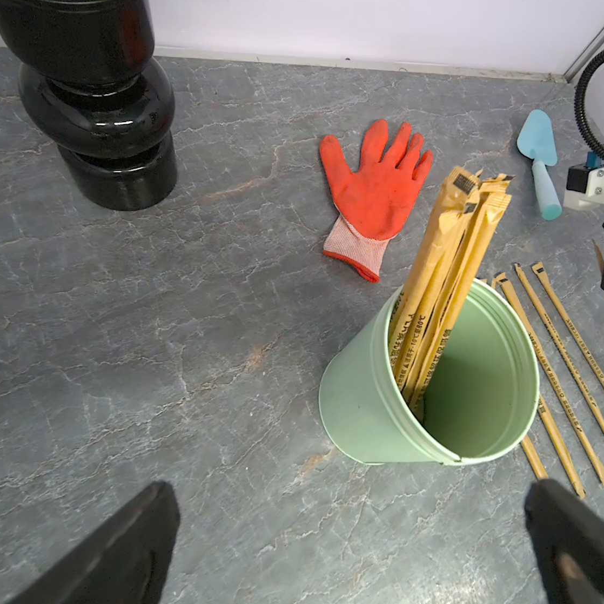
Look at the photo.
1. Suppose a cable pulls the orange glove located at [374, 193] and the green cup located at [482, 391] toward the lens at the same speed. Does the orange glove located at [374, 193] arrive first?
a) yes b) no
b) no
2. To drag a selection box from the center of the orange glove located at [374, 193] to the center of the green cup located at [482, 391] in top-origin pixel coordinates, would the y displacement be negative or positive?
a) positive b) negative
a) positive
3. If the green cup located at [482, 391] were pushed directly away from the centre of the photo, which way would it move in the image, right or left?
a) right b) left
a) right
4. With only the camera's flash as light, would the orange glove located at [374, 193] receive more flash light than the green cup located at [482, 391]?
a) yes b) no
b) no
